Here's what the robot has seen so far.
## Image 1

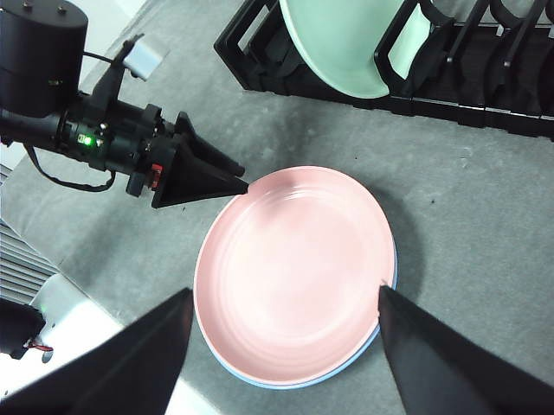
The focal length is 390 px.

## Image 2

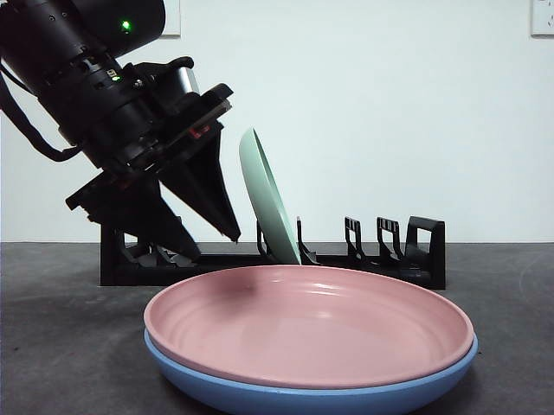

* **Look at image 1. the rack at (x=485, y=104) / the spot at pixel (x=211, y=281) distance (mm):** 308
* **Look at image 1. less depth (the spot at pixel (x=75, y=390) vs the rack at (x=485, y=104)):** spot at pixel (x=75, y=390)
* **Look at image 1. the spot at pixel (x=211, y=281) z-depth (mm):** 398
